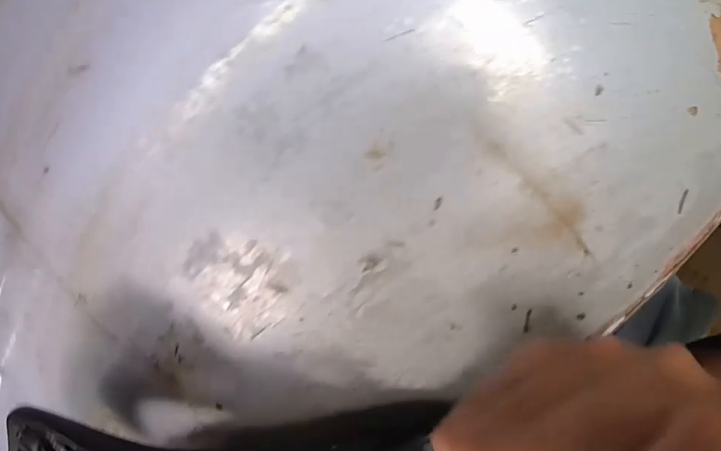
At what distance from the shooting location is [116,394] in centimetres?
20.3

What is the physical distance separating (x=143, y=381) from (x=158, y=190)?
95 mm

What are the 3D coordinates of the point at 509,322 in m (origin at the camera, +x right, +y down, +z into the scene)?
(0.061, 0.041, 0.182)

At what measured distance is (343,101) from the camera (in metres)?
0.163

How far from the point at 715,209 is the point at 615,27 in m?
0.096

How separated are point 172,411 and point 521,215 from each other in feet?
0.613

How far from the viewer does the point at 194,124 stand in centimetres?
16.7

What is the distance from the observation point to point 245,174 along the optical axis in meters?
0.171

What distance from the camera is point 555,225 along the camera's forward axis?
0.169 metres

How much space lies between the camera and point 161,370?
0.198m

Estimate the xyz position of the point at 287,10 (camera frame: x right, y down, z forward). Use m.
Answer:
(-0.029, -0.077, 0.155)

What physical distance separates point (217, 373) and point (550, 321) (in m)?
0.148

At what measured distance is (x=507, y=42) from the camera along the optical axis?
0.153 metres

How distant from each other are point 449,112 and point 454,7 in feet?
0.129

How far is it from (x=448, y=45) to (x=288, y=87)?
0.197ft

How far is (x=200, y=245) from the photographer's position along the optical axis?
180mm

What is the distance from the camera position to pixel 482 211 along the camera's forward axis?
0.558ft

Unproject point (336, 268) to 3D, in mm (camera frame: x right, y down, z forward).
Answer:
(-9, 17, 179)
